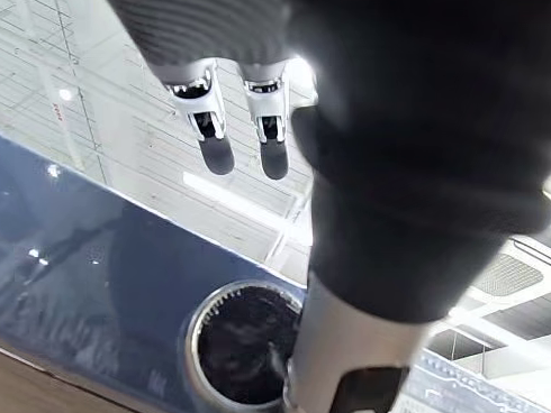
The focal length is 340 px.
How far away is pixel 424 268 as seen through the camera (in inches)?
1.87

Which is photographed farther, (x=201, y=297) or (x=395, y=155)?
(x=201, y=297)

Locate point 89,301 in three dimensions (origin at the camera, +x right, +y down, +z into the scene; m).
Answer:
(-0.045, 0.023, 0.086)

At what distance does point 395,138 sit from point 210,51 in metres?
0.05

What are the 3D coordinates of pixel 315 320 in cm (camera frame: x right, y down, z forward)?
(0.7, 2.1, 6.0)

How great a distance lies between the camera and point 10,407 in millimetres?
86

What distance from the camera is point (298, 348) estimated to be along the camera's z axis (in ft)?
0.22

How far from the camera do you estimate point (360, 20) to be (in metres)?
0.04

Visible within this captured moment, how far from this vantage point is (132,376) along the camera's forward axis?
0.264 ft

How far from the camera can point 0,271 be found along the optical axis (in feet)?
0.28

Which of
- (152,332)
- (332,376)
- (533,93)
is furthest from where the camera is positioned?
(152,332)

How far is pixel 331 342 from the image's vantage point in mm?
58

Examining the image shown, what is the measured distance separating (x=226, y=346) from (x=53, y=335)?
0.124 ft

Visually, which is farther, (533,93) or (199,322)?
(199,322)

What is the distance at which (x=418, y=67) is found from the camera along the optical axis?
0.04 meters

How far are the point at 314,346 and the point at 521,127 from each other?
4.7 cm

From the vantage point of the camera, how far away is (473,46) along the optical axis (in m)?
0.04

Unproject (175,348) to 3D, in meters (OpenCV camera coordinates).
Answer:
(-0.025, 0.035, 0.085)

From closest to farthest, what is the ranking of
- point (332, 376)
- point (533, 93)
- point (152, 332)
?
point (533, 93)
point (332, 376)
point (152, 332)

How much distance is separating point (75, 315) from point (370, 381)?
0.07m

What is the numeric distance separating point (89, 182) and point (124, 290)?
0.102 ft

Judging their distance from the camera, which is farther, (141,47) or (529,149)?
(141,47)
